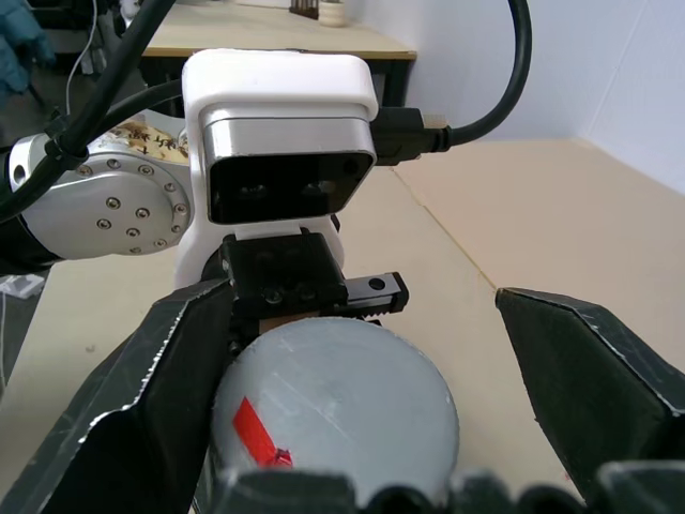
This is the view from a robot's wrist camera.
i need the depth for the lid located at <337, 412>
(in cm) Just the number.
7.6
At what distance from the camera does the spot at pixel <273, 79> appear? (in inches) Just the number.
4.0
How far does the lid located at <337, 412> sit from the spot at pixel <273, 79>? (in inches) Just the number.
3.0
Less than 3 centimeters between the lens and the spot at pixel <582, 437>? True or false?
false
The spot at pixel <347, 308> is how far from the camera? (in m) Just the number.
0.140
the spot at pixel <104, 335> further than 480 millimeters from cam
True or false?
false
